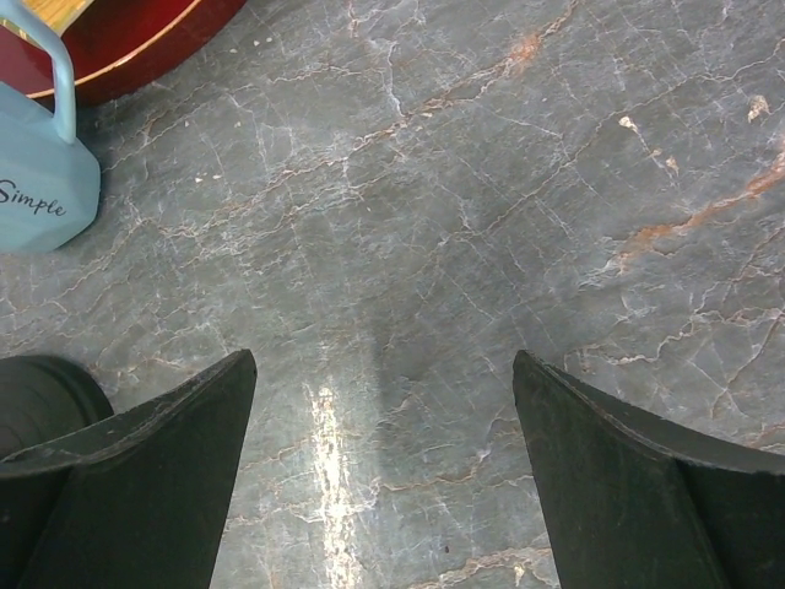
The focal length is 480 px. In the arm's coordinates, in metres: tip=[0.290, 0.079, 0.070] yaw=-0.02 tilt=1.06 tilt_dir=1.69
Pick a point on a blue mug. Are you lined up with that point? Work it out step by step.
Blue mug: at (50, 174)
Going straight down, the gripper lands at: (418, 367)
Gap right in the picture: about -0.158 m
Gap up in the picture: about 0.086 m
Picture right, in the arm's axes = (cos(yaw), sin(yaw)) = (cos(-0.02), sin(-0.02)) = (1.000, -0.020)
Picture up, in the arm's axes = (-sin(yaw), cos(yaw)) = (0.020, 1.000)
Move = gap right * picture right + gap up * picture up = -0.158 * (1.000, -0.020) + 0.086 * (0.020, 1.000) = (-0.156, 0.089) m
Goal = tip + move = (0.290, 0.079) + (-0.156, 0.089) = (0.134, 0.168) m
Distance to move = sqrt((-0.156)^2 + 0.089^2) = 0.180 m
Lined up (within 0.02 m)? 0.180 >= 0.02, so no
